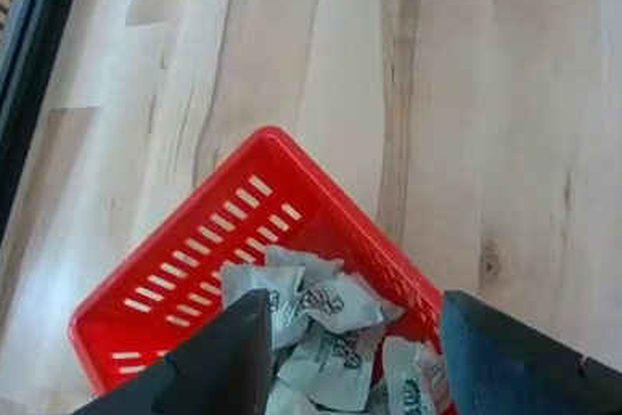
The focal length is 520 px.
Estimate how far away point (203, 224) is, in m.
0.202
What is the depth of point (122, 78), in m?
0.310
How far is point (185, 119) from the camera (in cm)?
28.2
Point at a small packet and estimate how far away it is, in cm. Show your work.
Position in the image: (328, 367)
Endpoints: (293, 352), (371, 371)
Size in pixels = √((371 - 293)² + (371 - 352)²) = 80 px
Actual size ≈ 2.8 cm
Distance = focal length × actual size / size in pixels = 520 × 2.8 / 80 = 18.2 cm
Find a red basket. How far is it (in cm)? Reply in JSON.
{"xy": [267, 200], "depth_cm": 21.2}
